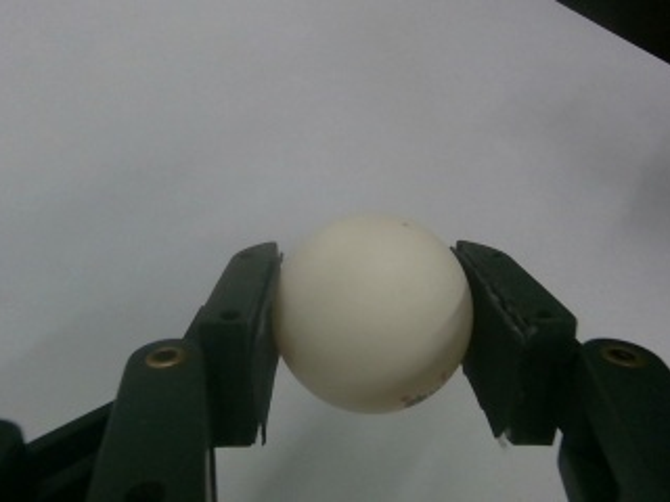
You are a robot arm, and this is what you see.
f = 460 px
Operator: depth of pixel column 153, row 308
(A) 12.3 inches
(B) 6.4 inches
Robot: (B)
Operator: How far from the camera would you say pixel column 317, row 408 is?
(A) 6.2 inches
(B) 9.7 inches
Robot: (A)
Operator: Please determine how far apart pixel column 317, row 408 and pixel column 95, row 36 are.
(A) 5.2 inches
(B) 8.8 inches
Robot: (B)
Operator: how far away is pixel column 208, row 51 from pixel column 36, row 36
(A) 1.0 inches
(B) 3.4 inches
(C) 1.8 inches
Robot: (B)
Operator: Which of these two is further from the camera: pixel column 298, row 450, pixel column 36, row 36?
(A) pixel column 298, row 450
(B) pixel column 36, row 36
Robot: (B)
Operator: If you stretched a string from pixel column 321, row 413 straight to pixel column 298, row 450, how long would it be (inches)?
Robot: 0.6 inches
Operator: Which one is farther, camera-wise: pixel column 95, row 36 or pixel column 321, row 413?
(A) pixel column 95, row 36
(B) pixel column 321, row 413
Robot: (A)
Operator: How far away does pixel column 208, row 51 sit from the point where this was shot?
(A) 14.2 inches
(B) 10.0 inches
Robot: (B)
